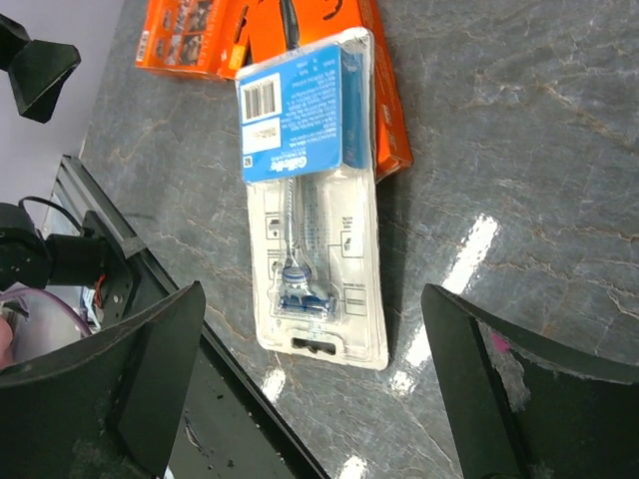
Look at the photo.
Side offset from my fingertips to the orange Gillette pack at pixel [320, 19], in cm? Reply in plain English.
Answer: 0.6cm to the right to line up with the orange Gillette pack at pixel [320, 19].
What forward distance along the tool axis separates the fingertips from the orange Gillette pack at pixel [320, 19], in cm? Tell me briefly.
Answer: Around 20.5cm to go.
